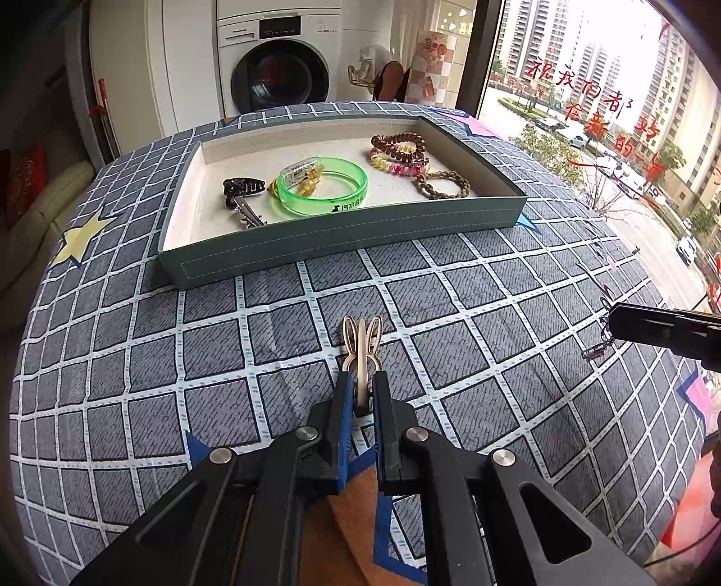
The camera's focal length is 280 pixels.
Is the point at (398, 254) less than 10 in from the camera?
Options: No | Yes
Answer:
Yes
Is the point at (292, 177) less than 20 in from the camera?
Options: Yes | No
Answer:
Yes
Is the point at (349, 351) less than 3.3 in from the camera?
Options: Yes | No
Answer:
No
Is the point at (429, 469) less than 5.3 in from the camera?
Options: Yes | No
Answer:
Yes
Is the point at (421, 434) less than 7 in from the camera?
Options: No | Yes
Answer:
Yes
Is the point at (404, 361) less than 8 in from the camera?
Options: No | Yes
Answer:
Yes
